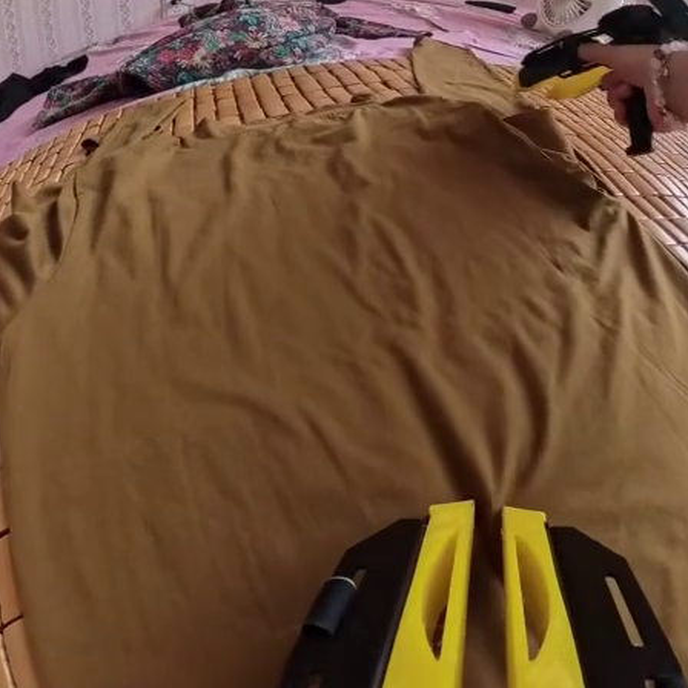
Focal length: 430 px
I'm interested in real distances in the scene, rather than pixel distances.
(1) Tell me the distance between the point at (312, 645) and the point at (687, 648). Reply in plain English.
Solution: It's about 164 millimeters.
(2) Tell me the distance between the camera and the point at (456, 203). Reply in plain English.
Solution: That's 315 millimeters.
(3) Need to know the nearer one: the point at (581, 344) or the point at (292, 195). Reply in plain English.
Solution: That would be the point at (581, 344).
